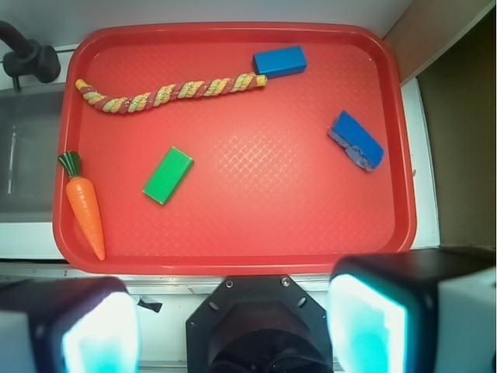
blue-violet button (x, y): no blue-violet button in view
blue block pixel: column 279, row 62
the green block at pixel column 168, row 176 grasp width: 3.0 centimetres
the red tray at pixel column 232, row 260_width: 41.0 centimetres
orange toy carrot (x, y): column 84, row 205
